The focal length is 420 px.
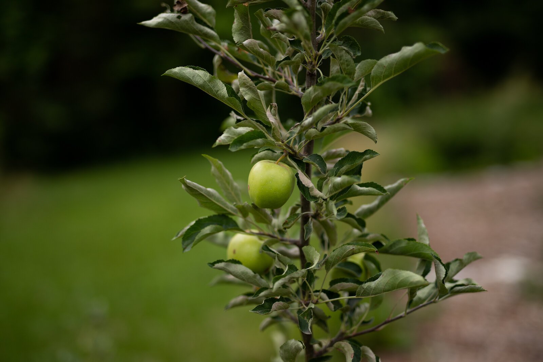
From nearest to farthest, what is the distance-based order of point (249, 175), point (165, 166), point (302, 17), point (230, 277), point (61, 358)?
point (302, 17) < point (249, 175) < point (230, 277) < point (61, 358) < point (165, 166)

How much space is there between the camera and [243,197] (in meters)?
4.42

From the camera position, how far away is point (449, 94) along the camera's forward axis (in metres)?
12.4

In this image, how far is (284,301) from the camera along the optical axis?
2.44 feet

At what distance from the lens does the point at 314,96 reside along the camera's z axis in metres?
0.64

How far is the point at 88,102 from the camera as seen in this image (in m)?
9.81

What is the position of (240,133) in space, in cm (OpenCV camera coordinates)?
(-5, -8, 73)

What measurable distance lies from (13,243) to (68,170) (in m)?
4.49

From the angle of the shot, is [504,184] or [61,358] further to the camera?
[504,184]

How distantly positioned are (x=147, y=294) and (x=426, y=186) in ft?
13.0

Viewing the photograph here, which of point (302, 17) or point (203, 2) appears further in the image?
point (203, 2)

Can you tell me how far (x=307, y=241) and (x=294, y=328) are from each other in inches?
52.2

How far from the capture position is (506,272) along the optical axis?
3045mm

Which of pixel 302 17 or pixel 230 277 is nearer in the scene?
pixel 302 17

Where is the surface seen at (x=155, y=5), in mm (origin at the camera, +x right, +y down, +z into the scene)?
(-2664, -4044, 9664)

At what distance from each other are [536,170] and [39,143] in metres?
9.02

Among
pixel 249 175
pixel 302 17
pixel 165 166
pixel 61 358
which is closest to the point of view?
pixel 302 17

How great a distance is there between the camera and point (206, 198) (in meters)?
0.78

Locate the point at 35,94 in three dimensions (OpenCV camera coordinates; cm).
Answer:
(-503, -185, 893)

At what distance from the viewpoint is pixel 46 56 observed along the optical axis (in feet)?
28.8

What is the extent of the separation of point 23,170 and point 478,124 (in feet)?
27.4

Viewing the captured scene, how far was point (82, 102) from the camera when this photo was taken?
977 cm

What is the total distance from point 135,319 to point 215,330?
630 mm
